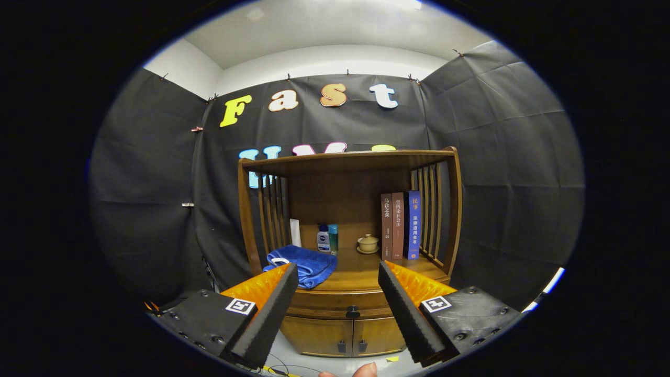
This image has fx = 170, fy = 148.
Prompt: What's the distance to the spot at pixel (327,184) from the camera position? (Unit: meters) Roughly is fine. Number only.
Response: 0.71

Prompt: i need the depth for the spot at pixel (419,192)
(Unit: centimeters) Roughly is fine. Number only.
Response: 51

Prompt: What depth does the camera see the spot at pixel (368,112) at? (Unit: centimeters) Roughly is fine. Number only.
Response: 108

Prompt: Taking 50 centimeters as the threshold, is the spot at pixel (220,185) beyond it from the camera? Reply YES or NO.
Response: YES

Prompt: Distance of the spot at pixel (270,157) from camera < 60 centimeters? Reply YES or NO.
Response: NO

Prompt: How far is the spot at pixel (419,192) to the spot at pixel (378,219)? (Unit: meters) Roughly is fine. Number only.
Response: 0.24

